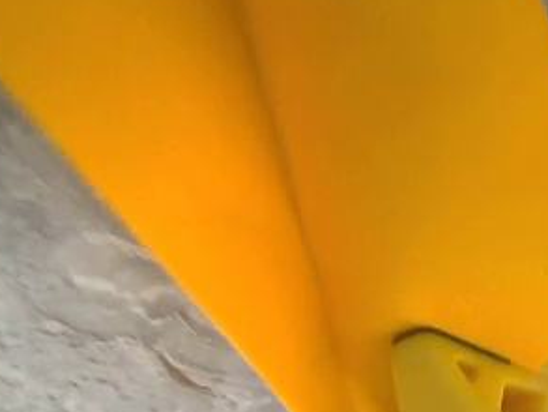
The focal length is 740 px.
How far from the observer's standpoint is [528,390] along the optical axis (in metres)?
0.165

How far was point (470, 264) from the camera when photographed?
15.3 cm

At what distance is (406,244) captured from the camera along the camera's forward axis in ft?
0.511

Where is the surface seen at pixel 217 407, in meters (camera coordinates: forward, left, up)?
(0.211, 0.016, -0.057)

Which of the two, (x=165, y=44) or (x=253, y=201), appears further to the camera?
(x=253, y=201)

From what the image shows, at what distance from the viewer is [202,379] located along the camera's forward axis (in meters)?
0.204

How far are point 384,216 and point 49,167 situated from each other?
70mm

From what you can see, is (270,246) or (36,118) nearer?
(36,118)

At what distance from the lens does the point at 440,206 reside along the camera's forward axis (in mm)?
147

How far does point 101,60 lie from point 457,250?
82mm

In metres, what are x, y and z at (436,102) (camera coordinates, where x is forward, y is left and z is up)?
(0.135, -0.030, 0.019)

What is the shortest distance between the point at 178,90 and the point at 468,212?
68 millimetres

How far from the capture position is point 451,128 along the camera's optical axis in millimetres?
136

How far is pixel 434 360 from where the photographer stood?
16.6 cm

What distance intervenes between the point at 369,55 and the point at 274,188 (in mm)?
57

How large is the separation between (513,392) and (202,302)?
0.078 meters

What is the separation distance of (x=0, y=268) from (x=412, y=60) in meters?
0.089

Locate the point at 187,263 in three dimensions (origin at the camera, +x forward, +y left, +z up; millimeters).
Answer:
(179, 20, -14)

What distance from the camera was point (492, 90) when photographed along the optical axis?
0.129 m

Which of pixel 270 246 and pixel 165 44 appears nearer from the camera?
pixel 165 44

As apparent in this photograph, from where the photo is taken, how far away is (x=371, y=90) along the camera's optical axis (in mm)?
140
